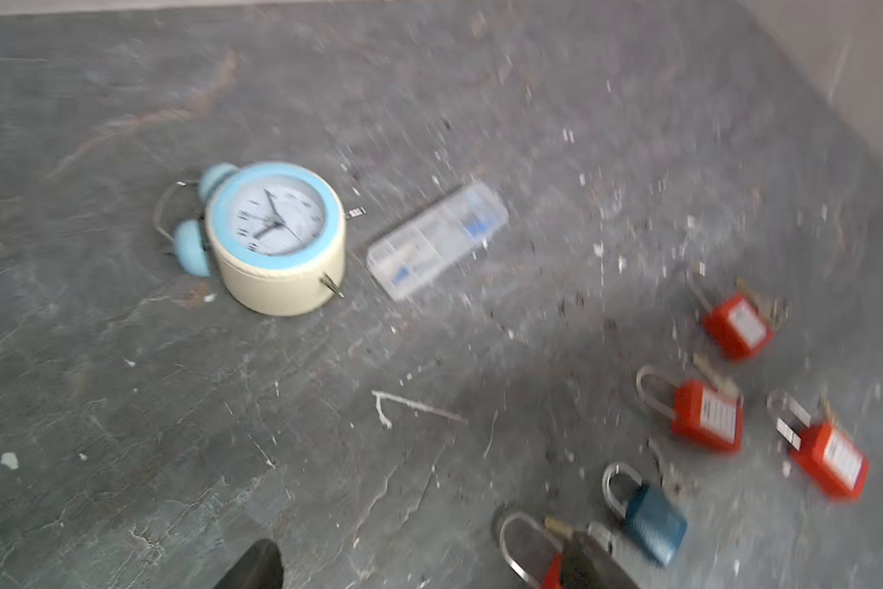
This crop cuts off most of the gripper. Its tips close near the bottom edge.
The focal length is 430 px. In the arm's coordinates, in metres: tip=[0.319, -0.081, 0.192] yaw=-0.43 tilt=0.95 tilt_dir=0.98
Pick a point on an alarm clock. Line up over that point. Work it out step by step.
Alarm clock: pixel (268, 227)
Going straight down, the gripper lands at: (351, 561)
Gap right in the image: about -0.067 m
Gap up in the image: about 0.172 m
Image right, in the arm's axes = (cos(yaw), sin(yaw)) = (cos(-0.43), sin(-0.43)) = (0.909, -0.417)
Image up, in the arm's axes = (-sin(yaw), cos(yaw)) = (0.417, 0.909)
Move = gap right * image right + gap up * image up = -0.067 * (0.909, -0.417) + 0.172 * (0.417, 0.909) = (0.011, 0.184) m
Goal = tip + move = (0.319, -0.081) + (0.011, 0.184) = (0.330, 0.103) m
Length of the move = sqrt(0.011^2 + 0.184^2) = 0.184 m
Already lined up (within 0.02 m)? 0.184 >= 0.02, so no
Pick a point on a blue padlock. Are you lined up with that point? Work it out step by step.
Blue padlock: pixel (652, 520)
Going straight down, the gripper lands at: (351, 561)
Gap right in the image: about 0.199 m
Gap up in the image: about 0.020 m
Image right, in the arm's axes = (cos(yaw), sin(yaw)) = (cos(-0.43), sin(-0.43)) = (0.909, -0.417)
Image up, in the arm's axes = (-sin(yaw), cos(yaw)) = (0.417, 0.909)
Move = gap right * image right + gap up * image up = 0.199 * (0.909, -0.417) + 0.020 * (0.417, 0.909) = (0.189, -0.065) m
Goal = tip + move = (0.319, -0.081) + (0.189, -0.065) = (0.508, -0.146) m
Length of the move = sqrt(0.189^2 + (-0.065)^2) = 0.200 m
Lined up (within 0.02 m)? 0.200 >= 0.02, so no
